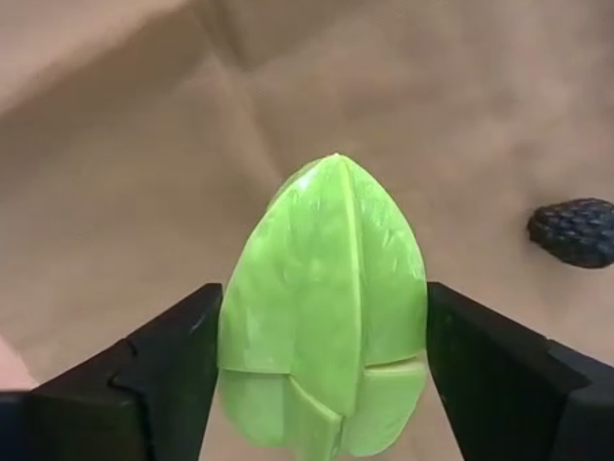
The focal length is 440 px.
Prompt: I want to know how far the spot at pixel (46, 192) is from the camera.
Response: ~13.3 centimeters

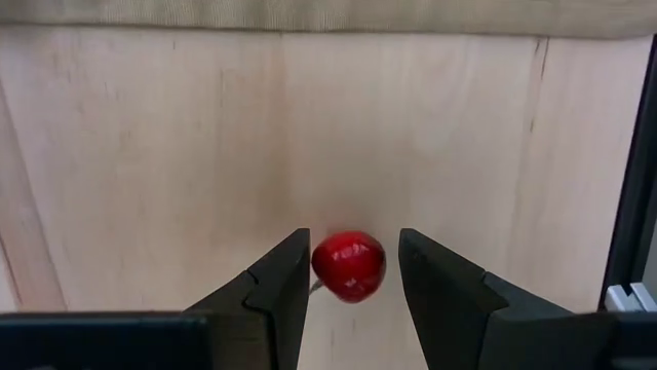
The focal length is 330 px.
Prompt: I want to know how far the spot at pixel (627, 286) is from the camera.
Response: ~15.5 centimeters

